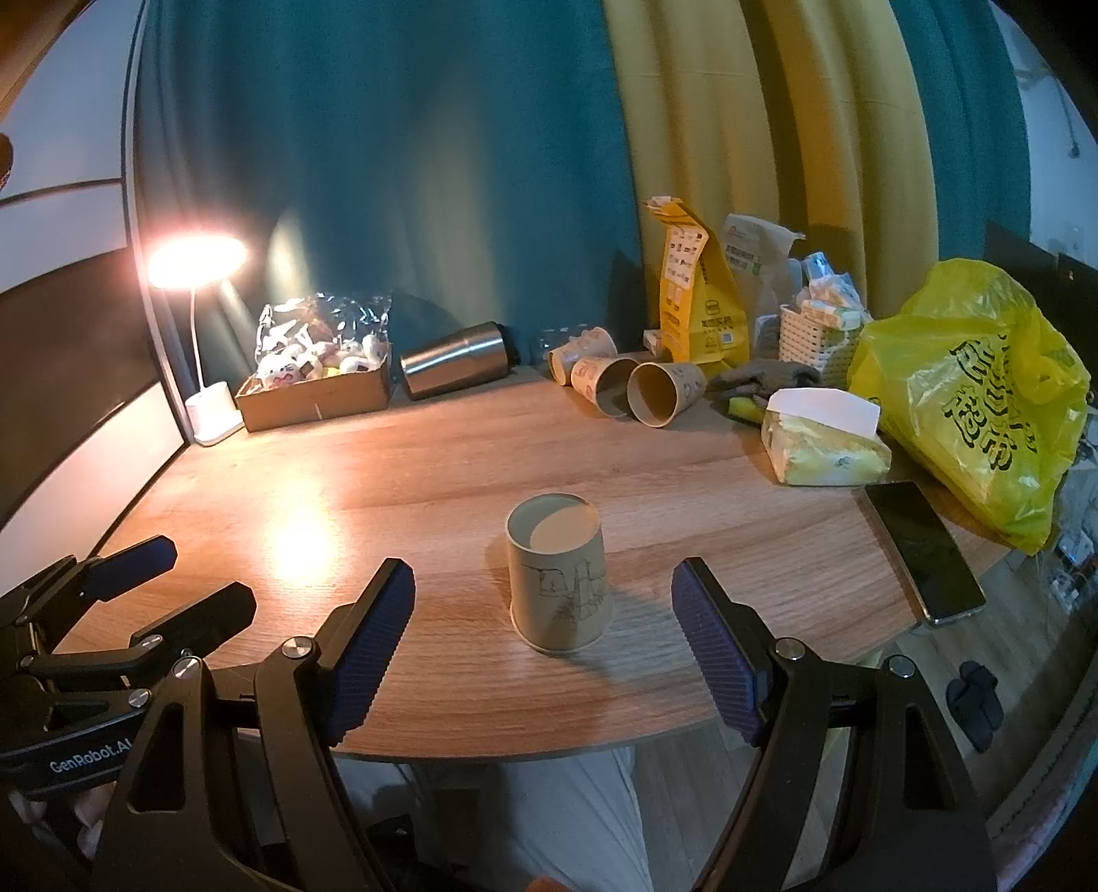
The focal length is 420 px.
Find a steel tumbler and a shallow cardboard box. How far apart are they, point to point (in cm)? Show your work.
Steel tumbler: pixel (457, 361), depth ≈ 59.8 cm
Shallow cardboard box: pixel (316, 398), depth ≈ 56.0 cm
Difference in the image plane ≈ 21.8 cm
Depth difference = 59.8 - 56.0 = 3.8 cm
Distance = sqrt(difference in the image plane^2 + depth difference^2) = sqrt(21.8^2 + 3.8^2) = 22.1 cm
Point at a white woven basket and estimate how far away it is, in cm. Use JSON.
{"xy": [821, 344], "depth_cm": 42.2}
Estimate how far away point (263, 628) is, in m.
0.258
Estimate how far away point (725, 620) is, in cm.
8.3
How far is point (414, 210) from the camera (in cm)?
56.0
